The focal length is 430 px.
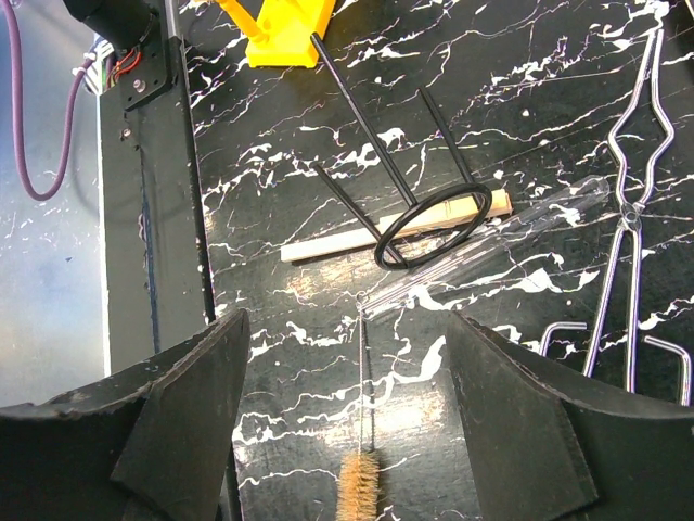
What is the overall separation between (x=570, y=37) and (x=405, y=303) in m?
0.223

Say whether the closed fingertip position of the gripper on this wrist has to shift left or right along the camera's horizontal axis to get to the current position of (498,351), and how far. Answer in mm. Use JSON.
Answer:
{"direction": "right", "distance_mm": 37}

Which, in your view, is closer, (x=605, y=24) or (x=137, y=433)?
(x=137, y=433)

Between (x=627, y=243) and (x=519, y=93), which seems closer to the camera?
(x=627, y=243)

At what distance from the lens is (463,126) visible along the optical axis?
31.7 centimetres

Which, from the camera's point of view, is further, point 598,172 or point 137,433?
point 598,172

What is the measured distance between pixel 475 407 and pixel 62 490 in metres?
0.093

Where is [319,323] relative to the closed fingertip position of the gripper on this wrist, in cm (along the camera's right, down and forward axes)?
(-2.3, 2.6, 17.9)

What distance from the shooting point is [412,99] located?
34.0 cm

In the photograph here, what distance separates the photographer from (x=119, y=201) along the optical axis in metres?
0.452

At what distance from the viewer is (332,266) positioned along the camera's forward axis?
335 millimetres

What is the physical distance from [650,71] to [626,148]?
0.179 feet

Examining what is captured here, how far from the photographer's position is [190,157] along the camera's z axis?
1.398ft

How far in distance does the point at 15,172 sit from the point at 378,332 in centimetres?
55.2

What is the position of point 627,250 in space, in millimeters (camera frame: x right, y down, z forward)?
(168, -9, 256)

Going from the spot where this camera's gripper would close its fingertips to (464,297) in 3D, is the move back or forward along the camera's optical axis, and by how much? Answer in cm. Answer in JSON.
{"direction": "forward", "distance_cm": 14.0}

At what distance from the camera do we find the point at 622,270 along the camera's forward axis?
0.834 feet

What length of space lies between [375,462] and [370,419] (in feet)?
0.094

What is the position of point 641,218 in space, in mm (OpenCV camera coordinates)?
(177, -28, 257)

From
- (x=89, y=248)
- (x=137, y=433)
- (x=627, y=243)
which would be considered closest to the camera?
(x=137, y=433)

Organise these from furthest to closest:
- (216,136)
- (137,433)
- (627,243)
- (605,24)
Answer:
(216,136) → (605,24) → (627,243) → (137,433)

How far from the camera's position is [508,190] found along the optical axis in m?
0.293

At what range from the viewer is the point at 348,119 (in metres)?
0.360

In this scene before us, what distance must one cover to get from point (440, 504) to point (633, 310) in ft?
0.545

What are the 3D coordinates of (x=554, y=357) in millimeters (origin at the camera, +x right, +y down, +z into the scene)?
(125, 57, 259)

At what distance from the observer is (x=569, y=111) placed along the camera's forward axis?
288 mm

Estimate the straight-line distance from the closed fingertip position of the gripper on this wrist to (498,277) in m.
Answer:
0.167
